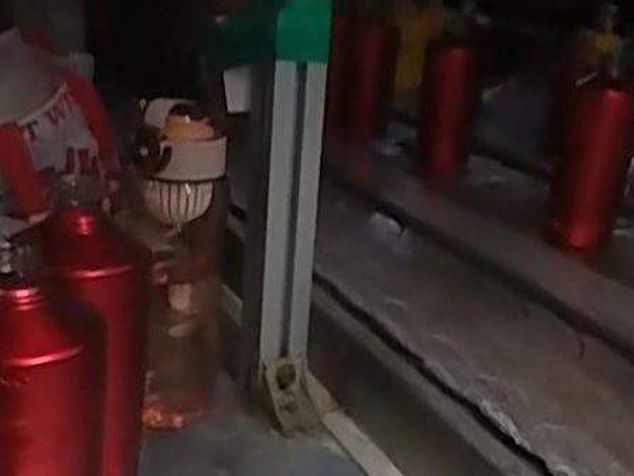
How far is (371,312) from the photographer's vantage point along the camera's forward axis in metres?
0.918

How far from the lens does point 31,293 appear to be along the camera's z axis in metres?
0.407

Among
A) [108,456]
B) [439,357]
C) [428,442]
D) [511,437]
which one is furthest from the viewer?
[439,357]

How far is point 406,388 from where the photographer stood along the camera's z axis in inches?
30.05

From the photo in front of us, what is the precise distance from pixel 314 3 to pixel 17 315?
16.72 inches

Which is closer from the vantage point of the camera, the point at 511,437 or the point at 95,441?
the point at 95,441

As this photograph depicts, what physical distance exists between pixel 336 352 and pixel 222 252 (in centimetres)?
13.2

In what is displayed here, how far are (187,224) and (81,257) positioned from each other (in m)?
0.211

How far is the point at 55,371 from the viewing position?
1.305ft

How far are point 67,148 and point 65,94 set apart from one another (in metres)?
0.118

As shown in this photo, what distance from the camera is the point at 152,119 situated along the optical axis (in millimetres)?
704

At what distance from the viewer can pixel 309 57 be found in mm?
729

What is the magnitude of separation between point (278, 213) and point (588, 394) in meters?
0.300

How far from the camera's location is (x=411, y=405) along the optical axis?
2.507 ft

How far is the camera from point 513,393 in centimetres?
75.7

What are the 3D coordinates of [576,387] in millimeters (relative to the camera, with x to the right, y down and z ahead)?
(220, 126, 781)

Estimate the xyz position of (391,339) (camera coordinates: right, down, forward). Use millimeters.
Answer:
(73, 99, 900)

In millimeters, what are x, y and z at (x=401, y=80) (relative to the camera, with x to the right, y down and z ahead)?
(177, -332, 1939)

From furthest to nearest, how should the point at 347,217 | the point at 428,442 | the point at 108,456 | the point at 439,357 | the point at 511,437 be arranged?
the point at 347,217
the point at 439,357
the point at 428,442
the point at 511,437
the point at 108,456

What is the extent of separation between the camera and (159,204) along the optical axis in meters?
0.693

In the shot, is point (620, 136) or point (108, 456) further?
point (620, 136)

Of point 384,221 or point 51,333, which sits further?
point 384,221
